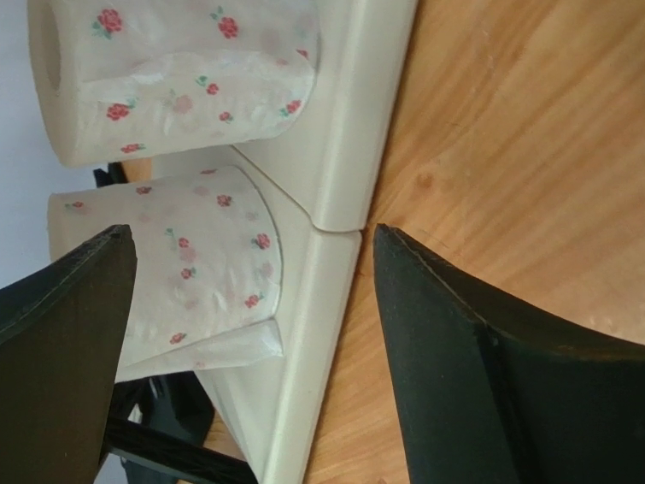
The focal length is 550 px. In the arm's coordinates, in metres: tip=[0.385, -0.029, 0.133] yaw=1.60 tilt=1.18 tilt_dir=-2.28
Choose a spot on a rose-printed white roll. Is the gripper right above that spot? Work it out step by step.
Rose-printed white roll: at (175, 14)
Spot straight below the gripper: (528, 185)
Offset right in the image ~ -0.102 m
Offset up in the image ~ 0.066 m
Image right, in the arm's axes = (cos(yaw), sin(yaw)) = (cos(1.60), sin(1.60)) = (-0.029, 1.000)
Image up, in the arm's axes = (-sin(yaw), cos(yaw)) = (-1.000, -0.029)
Move = offset right * image right + offset up * image up = -0.102 * (-0.029, 1.000) + 0.066 * (-1.000, -0.029) = (-0.063, -0.104) m
Target = tip + move = (0.385, -0.029) + (-0.063, -0.104) = (0.322, -0.133) m
Distance to move = sqrt((-0.063)**2 + (-0.104)**2) = 0.122 m
Lined up (within 0.02 m)? 0.122 >= 0.02, so no
